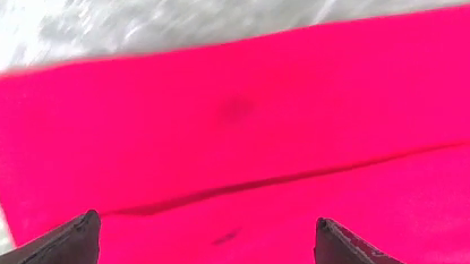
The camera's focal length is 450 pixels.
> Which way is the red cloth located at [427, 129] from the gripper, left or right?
right
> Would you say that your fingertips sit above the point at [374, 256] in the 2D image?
yes
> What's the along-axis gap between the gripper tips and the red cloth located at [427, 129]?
around 0.129 m
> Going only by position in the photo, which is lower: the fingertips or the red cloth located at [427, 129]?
the fingertips
